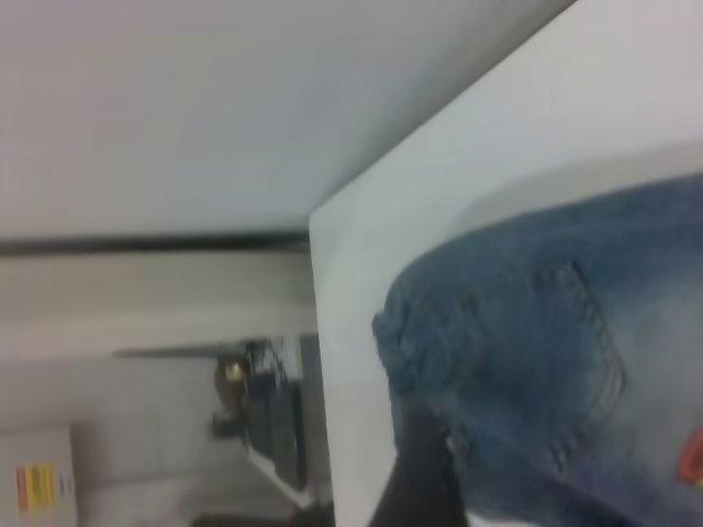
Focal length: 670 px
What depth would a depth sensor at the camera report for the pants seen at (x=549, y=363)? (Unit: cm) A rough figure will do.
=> 36cm
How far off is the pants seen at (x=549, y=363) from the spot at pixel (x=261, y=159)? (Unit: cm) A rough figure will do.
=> 38cm
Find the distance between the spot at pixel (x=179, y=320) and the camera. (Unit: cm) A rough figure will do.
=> 94cm
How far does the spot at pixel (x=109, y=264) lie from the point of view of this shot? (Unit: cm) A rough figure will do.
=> 92cm
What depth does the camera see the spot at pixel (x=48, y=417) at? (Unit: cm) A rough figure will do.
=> 274cm
